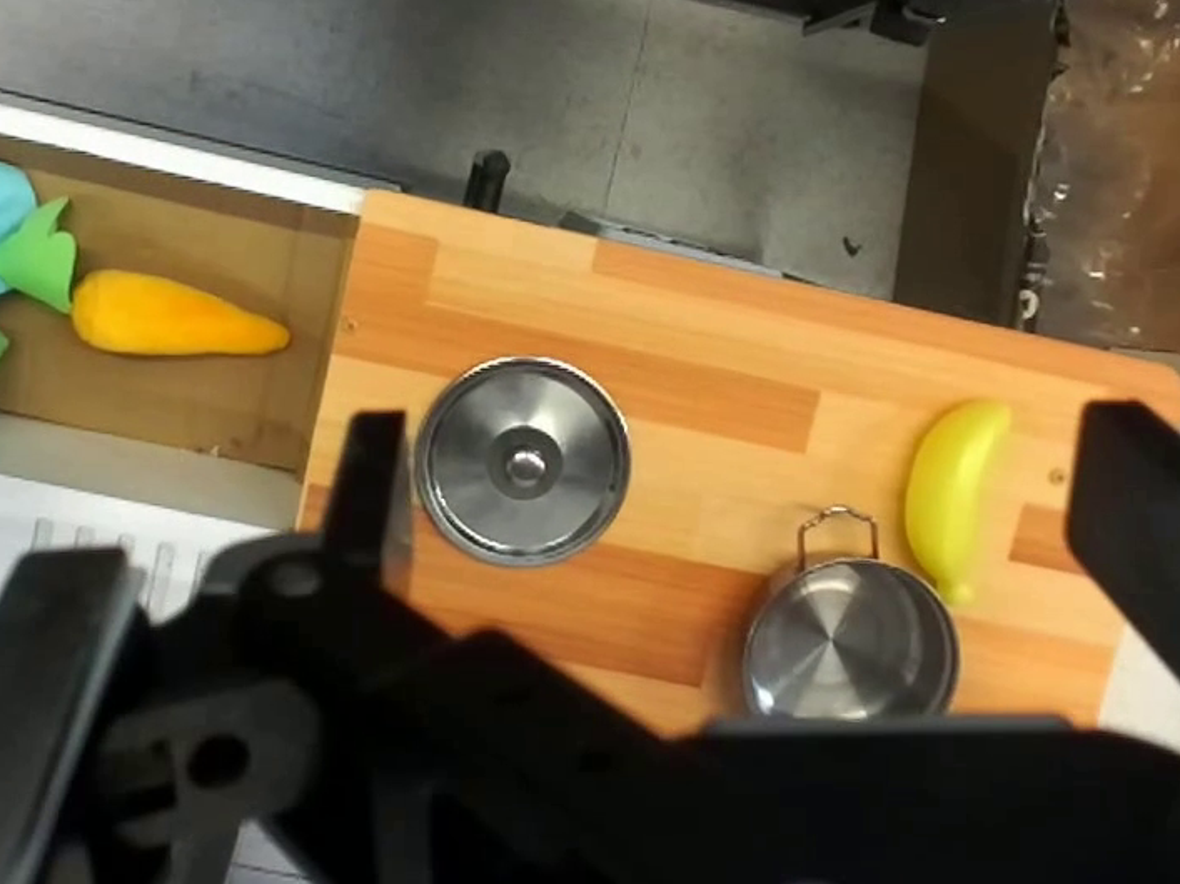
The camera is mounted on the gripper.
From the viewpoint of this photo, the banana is fifty-eight centimetres away.
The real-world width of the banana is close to four centimetres.
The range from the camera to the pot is sixty-one centimetres.
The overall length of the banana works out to nine centimetres.
